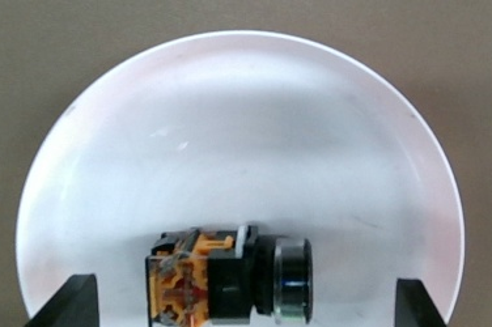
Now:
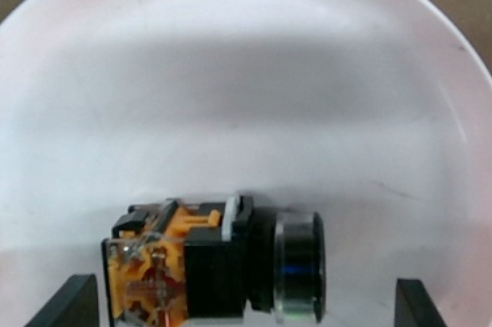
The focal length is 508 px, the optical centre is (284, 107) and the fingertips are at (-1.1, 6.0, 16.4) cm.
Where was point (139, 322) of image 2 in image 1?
[170, 321]
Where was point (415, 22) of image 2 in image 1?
[378, 95]
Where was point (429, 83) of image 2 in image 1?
[391, 138]
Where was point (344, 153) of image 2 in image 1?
[328, 193]
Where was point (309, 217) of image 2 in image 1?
[301, 242]
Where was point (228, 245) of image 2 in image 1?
[240, 261]
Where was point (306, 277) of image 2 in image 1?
[298, 287]
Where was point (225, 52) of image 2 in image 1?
[238, 116]
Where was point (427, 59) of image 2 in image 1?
[388, 121]
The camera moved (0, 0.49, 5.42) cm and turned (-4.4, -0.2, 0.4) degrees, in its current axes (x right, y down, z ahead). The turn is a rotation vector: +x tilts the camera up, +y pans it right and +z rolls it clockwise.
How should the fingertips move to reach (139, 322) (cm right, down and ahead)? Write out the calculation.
Match in image 1: (170, 321)
Lens distortion: small
Without the rotation = (170, 321) rotated by (4.4, 0.2, -0.4) degrees = (176, 277)
Parallax in y = 277 − 322 = -45 px
Pixels from centre = 277 − 107 = 170 px
Depth = (focal length × move down − pixels from centre × move ahead) / parallax = (508 × 0.49 − 170 × 5.42) / (-45) = (248.92 − 921.4) / (-45) = -672.48 / (-45) = 14.9 cm
Right of the camera = (x − centre x) × depth / focal length = (139 − 284) × 14.9 / 508 = -4.3 cm
Down from the camera = (y − centre y) × depth / focal length = (322 − 107) × 14.9 / 508 = 6.3 cm
Offset = (right, down, depth) − fingertips = (-4.3, 6.3, 14.9) − (-1.1, 6.0, 16.4) = (-3.2, 0.3, -1.5) cm
Is that point where the fingertips would close? maybe
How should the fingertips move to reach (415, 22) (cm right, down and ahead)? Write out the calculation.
Match in image 1: (378, 95)
Lens distortion: small
Without the rotation = (378, 95) rotated by (4.4, 0.2, -0.4) degrees = (380, 55)
Parallax in x = 380 − 415 = -35 px
Pixels from centre = 380 − 284 = 96 px
Depth = (focal length × move right − pixels from centre × move ahead) / parallax = (508 × 0 − 96 × 5.42) / (-35) = (0 − 520.32) / (-35) = -520.32 / (-35) = 14.9 cm
Right of the camera = (x − centre x) × depth / focal length = (415 − 284) × 14.9 / 508 = 3.8 cm
Down from the camera = (y − centre y) × depth / focal length = (22 − 107) × 14.9 / 508 = -2.5 cm
Offset = (right, down, depth) − fingertips = (3.8, -2.5, 14.9) − (-1.1, 6.0, 16.4) = (4.9, -8.5, -1.5) cm
Is that point where the fingertips would close? no
